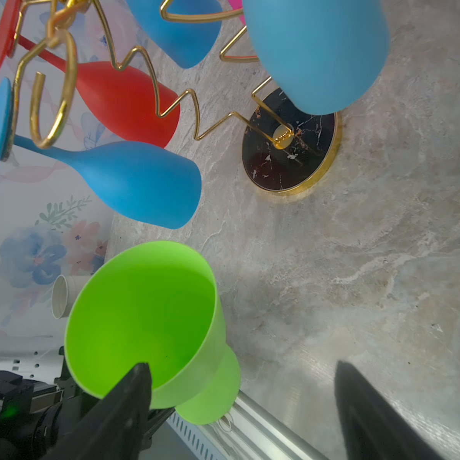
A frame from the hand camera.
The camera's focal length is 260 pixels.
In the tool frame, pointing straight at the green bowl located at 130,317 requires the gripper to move down.
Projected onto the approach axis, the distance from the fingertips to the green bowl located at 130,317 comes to 74 mm.
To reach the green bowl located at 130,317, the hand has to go left.
